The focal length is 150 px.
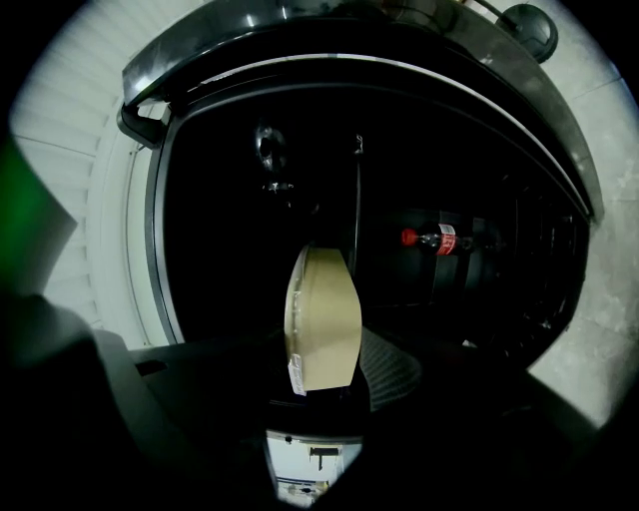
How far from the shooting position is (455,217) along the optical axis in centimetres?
34.1

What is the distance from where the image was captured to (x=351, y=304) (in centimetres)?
9.8

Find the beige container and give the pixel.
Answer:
(322,320)

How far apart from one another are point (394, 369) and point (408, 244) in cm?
23.1

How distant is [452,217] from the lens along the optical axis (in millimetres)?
341

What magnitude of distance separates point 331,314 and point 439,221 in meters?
0.42

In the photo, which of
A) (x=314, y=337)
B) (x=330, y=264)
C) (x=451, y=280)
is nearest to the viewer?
(x=314, y=337)

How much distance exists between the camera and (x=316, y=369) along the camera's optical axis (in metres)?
0.09

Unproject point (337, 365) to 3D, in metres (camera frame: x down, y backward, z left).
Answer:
(0.084, -0.096, -0.010)

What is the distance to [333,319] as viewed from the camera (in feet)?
0.31

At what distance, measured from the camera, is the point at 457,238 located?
22.5 centimetres

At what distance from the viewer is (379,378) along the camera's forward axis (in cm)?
7.1

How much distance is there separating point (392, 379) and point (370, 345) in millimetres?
26

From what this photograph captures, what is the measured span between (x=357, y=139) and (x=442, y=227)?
0.23 m

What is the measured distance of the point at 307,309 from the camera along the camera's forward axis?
0.09 m

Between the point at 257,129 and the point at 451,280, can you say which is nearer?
the point at 257,129

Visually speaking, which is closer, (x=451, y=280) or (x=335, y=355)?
(x=335, y=355)

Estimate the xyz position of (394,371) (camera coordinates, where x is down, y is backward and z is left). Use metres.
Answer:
(0.060, -0.060, -0.036)
